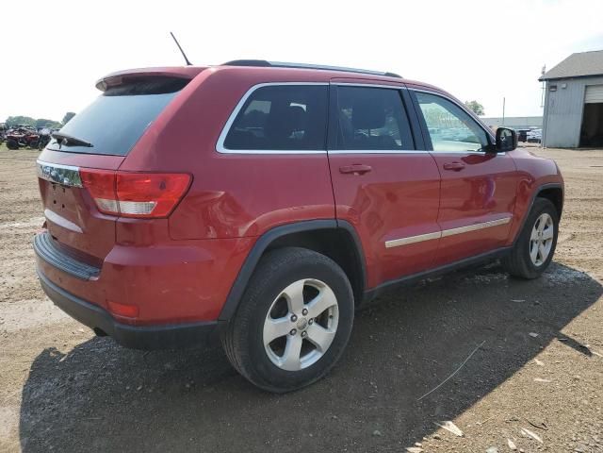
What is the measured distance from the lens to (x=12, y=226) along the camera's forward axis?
7.01 meters

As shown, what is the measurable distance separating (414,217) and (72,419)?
245 cm

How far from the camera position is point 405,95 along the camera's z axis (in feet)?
11.5

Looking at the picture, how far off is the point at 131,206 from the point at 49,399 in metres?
1.42

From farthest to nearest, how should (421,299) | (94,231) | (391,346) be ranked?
(421,299), (391,346), (94,231)

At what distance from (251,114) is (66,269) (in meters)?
1.30

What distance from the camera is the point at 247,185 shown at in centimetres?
244

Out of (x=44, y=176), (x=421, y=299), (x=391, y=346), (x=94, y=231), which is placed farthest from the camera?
(x=421, y=299)

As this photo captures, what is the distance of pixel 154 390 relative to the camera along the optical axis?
2895 mm

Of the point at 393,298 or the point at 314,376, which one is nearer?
the point at 314,376

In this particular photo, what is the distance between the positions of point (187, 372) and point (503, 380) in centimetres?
200

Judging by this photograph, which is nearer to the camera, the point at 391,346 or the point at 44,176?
the point at 44,176

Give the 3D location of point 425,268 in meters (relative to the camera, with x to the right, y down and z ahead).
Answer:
(0.94, 0.32, 3.60)

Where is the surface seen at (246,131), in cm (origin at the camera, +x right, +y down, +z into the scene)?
(-30, -51, 256)

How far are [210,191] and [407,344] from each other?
75.5 inches

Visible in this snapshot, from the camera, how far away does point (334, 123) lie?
299cm

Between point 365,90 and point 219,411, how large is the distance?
2.24 meters

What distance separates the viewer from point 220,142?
7.98 ft

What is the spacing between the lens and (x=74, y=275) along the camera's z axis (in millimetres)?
2486

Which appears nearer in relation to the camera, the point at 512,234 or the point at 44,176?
the point at 44,176

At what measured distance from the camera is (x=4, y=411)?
2.69 metres

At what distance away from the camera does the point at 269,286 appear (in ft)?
8.41

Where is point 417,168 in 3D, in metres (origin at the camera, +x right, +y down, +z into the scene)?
(0.82, -0.41, 3.37)
